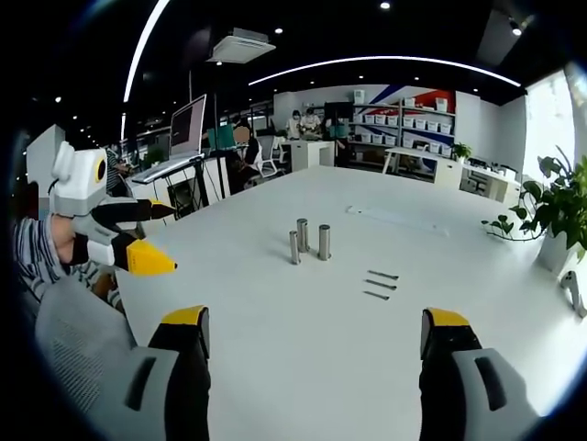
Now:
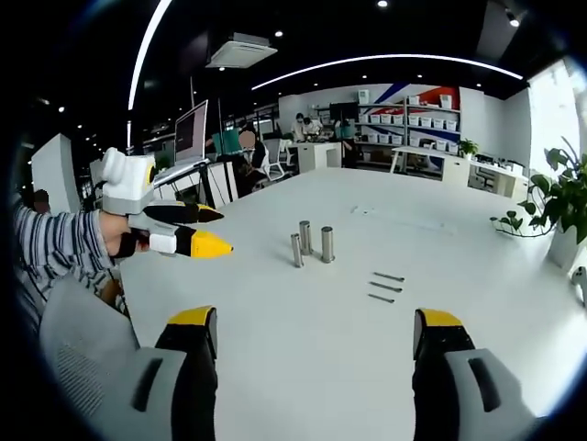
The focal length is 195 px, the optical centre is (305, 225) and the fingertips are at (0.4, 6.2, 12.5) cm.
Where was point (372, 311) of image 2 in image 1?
[368, 309]
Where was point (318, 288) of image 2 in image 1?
[315, 284]
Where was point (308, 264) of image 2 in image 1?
[305, 261]
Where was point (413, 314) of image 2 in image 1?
[420, 314]
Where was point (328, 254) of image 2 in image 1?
[325, 252]
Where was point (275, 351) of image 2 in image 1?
[273, 346]
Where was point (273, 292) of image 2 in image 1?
[271, 288]
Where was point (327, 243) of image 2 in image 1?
[324, 241]
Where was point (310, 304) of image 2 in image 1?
[308, 300]
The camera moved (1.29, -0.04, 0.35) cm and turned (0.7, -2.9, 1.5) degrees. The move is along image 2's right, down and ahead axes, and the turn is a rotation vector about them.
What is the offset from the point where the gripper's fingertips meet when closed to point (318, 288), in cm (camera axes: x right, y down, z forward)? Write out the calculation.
In image 1: (315, 284)
Lens distortion: small
Corrected for the turn = (315, 284) rotated by (-0.7, 2.9, -1.5) degrees = (327, 286)
Shift in x = 327 - 318 = 9 px, too small to triangulate
Depth ≈ 29.1 cm
Right of the camera ≈ 2.1 cm
Down from the camera ≈ 9.6 cm
From the fingertips = (right, down, depth) - fingertips = (2.1, 9.6, 29.1) - (0.4, 6.2, 12.5) = (1.7, 3.4, 16.6) cm
Between the fingers? no
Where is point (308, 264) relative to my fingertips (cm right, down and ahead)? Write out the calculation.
In image 1: (305, 261)
Lens distortion: small
Corrected for the turn = (305, 261) rotated by (-0.7, 2.9, -1.5) degrees = (316, 263)
Shift in x = 316 - 308 = 8 px, too small to triangulate
Depth ≈ 34.8 cm
Right of the camera = (x - centre x) × depth / focal length = (308 - 305) × 34.8 / 195 = 0.5 cm
Down from the camera = (y - centre y) × depth / focal length = (264 - 225) × 34.8 / 195 = 7.0 cm
From the fingertips = (right, down, depth) - fingertips = (0.5, 7.0, 34.8) - (0.4, 6.2, 12.5) = (0.1, 0.8, 22.3) cm
Between the fingers? no
